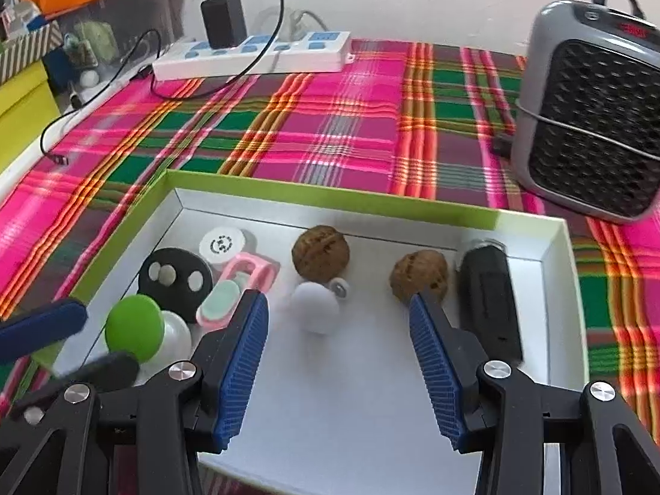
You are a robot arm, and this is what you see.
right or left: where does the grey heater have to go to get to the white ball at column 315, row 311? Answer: Left
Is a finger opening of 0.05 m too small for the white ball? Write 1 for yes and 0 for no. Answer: 0
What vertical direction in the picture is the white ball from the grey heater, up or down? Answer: Down
